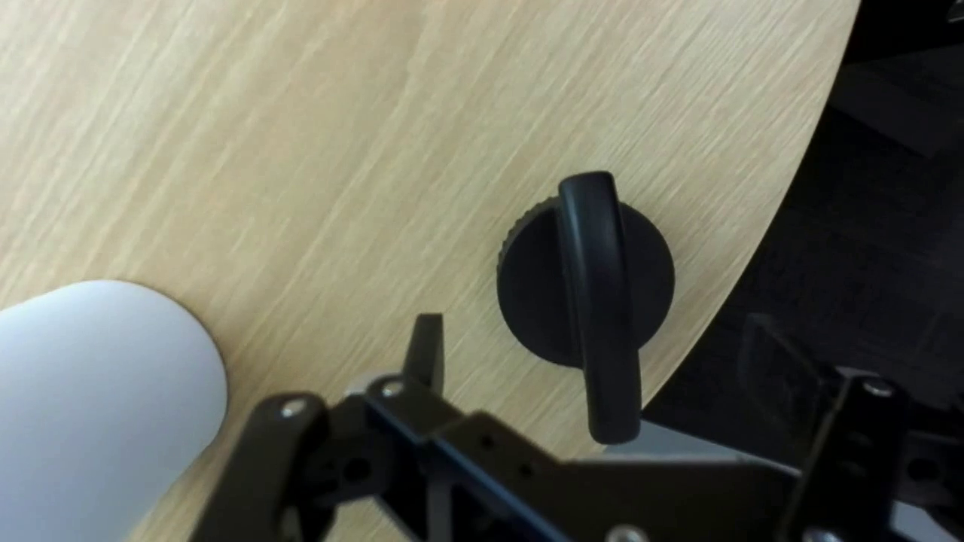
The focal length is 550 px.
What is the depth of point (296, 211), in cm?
22.3
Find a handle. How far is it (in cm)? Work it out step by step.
Position in the image: (590, 219)
Endpoints: (583, 174), (617, 442)
Apparent size = sqrt((617 - 583)^2 + (442 - 174)^2) = 270 px
True size: about 8.8 cm
Distance = focal length * true size / apparent size = 550 * 8.8 / 270 = 17.9 cm
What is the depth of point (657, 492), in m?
0.09
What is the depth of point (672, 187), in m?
0.22
